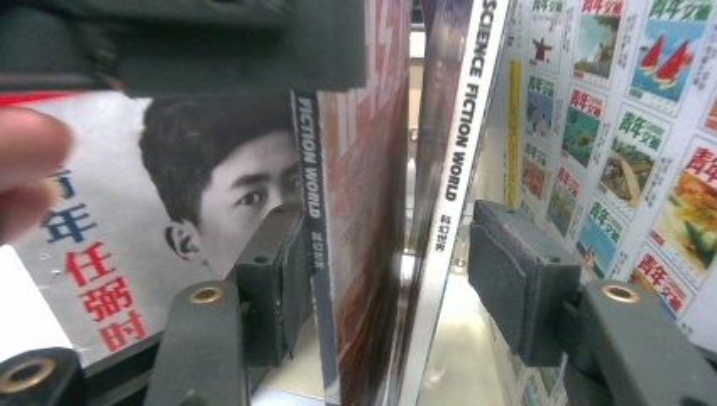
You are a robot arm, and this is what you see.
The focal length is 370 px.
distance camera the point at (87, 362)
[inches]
Maybe 6.8 inches.

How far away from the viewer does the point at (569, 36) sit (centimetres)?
15.0 centimetres or so.

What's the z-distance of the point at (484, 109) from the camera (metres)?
0.084 metres.

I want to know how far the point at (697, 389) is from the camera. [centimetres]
Maybe 4.7 centimetres.

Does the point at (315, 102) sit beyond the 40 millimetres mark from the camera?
yep

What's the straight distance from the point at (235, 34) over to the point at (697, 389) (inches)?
My estimate is 3.0 inches.

